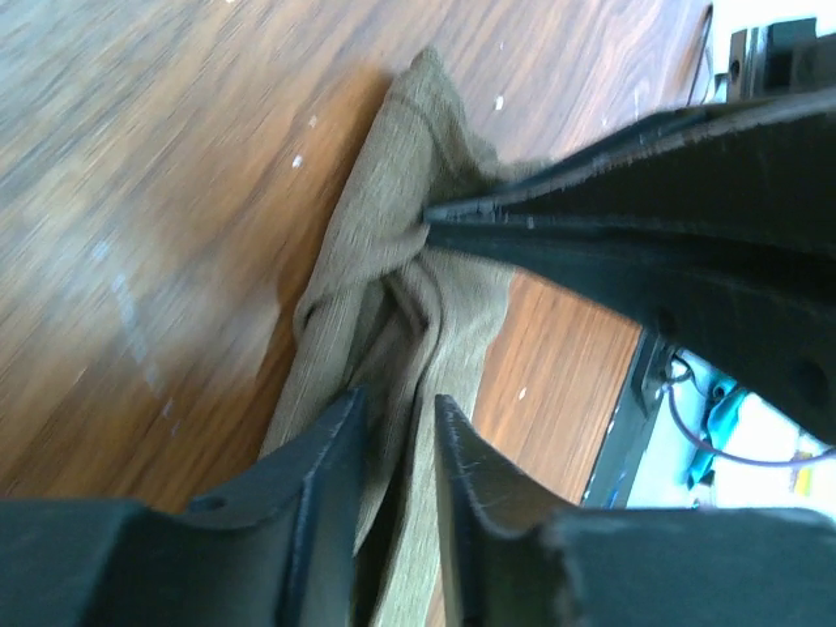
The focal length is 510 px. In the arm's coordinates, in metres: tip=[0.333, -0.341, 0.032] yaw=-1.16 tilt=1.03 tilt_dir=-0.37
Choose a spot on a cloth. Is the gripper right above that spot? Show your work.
Cloth: at (396, 316)
Going straight down, the gripper lands at: (398, 401)
Offset right in the image ≈ 0.009 m
Offset up in the image ≈ 0.023 m
Image right, in the arm's axes = (cos(yaw), sin(yaw)) = (cos(-1.16), sin(-1.16)) = (0.399, -0.917)
Image up, in the arm's axes = (-sin(yaw), cos(yaw)) = (0.917, 0.399)
Move = offset right * image right + offset up * image up = 0.009 * (0.399, -0.917) + 0.023 * (0.917, 0.399) = (0.025, 0.001) m
Target = tip + move = (0.333, -0.341) + (0.025, 0.001) = (0.358, -0.340) m
Length of the move = sqrt(0.025^2 + 0.001^2) = 0.025 m
Lined up (within 0.02 m)? 0.025 >= 0.02, so no
